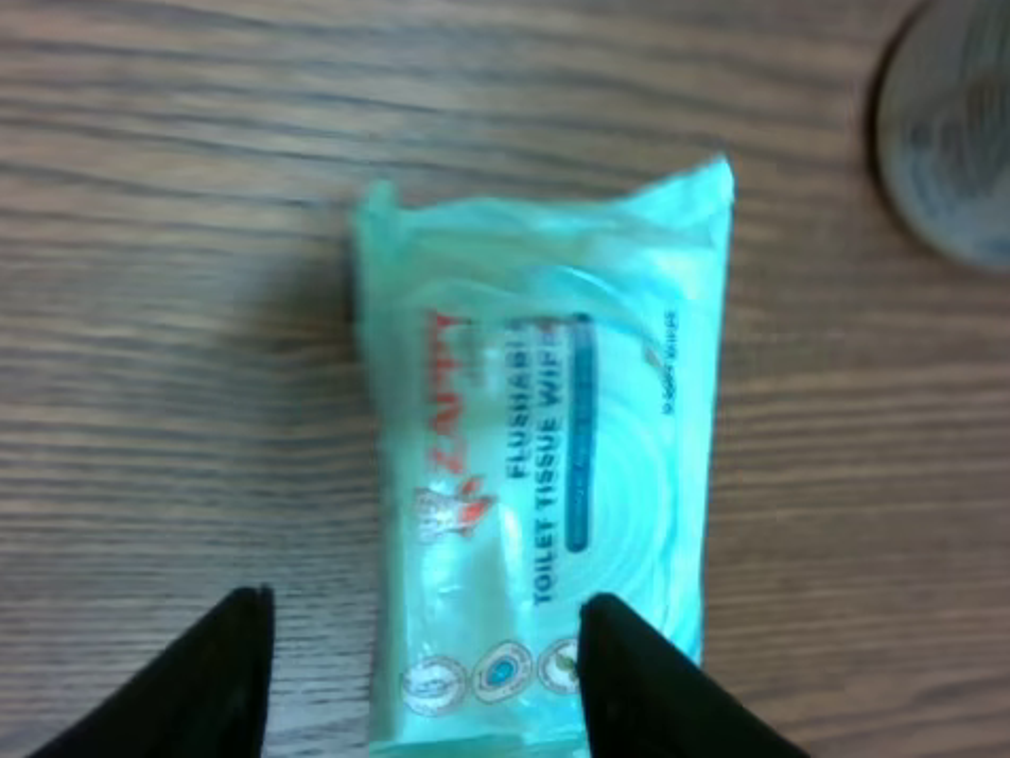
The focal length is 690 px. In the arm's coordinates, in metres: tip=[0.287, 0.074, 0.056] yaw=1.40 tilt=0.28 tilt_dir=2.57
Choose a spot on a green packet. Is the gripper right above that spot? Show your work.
Green packet: at (537, 304)
Spot straight below the gripper: (408, 521)
Error right in the image ≈ 0.024 m
Error up in the image ≈ 0.041 m
Image right, in the arm's axes = (cos(yaw), sin(yaw)) = (cos(1.40), sin(1.40)) = (0.170, 0.985)
Image up, in the arm's axes = (-sin(yaw), cos(yaw)) = (-0.985, 0.170)
Move = error right * image right + error up * image up = 0.024 * (0.170, 0.985) + 0.041 * (-0.985, 0.170) = (-0.036, 0.031) m
New position = tip + move = (0.287, 0.074) + (-0.036, 0.031) = (0.251, 0.105) m
Length of the move = sqrt((-0.036)^2 + 0.031^2) = 0.048 m
Lined up (within 0.02 m)? 0.048 >= 0.02, so no
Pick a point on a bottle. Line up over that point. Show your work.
Bottle: at (996, 107)
Spot straight below the gripper: (408, 521)
Error right in the image ≈ 0.109 m
Error up in the image ≈ 0.079 m
Image right, in the arm's axes = (cos(yaw), sin(yaw)) = (cos(1.40), sin(1.40)) = (0.170, 0.985)
Image up, in the arm's axes = (-sin(yaw), cos(yaw)) = (-0.985, 0.170)
Move = error right * image right + error up * image up = 0.109 * (0.170, 0.985) + 0.079 * (-0.985, 0.170) = (-0.059, 0.121) m
New position = tip + move = (0.287, 0.074) + (-0.059, 0.121) = (0.228, 0.195) m
Length of the move = sqrt((-0.059)^2 + 0.121^2) = 0.135 m
Lined up before the move (within 0.02 m)? 0.135 >= 0.02, so no
